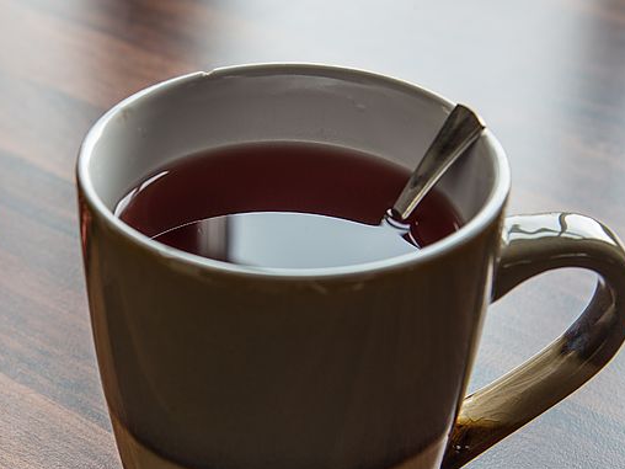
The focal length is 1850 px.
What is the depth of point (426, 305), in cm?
36.3
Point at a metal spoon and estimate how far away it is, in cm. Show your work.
Location: (437, 160)
Opposite edges: (390, 223), (473, 111)
Apparent size = √((473 − 390)² + (223 − 111)²) = 139 px
Actual size ≈ 3.0 cm
Distance = focal length × actual size / apparent size = 1850 × 3.0 / 139 = 39.9 cm
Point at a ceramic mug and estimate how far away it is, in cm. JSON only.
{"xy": [324, 350], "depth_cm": 36.2}
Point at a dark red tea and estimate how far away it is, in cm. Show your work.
Location: (283, 206)
Opposite edges: (121, 201), (455, 213)
Apparent size = √((455 − 121)² + (213 − 201)²) = 334 px
Actual size ≈ 7.6 cm
Distance = focal length × actual size / apparent size = 1850 × 7.6 / 334 = 42.1 cm
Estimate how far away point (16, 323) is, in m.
0.51
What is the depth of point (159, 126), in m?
0.42
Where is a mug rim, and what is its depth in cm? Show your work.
Location: (293, 272)
Opposite edges: (79, 161), (503, 202)
Apparent size = √((503 − 79)² + (202 − 161)²) = 426 px
Actual size ≈ 8.4 cm
Distance = focal length × actual size / apparent size = 1850 × 8.4 / 426 = 36.5 cm
